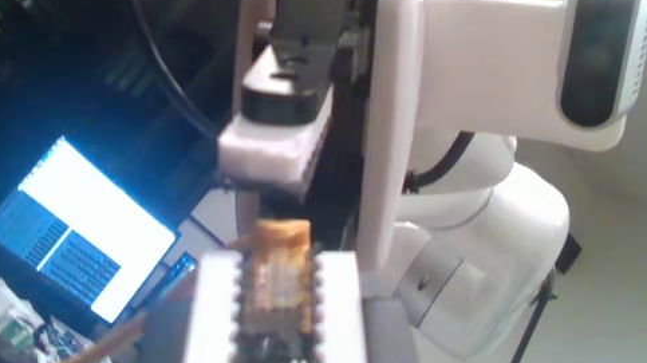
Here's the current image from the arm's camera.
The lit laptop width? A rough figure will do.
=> Around 0.3 metres
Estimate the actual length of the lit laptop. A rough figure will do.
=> Around 0.4 metres
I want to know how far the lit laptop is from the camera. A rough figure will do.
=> Around 2.0 metres
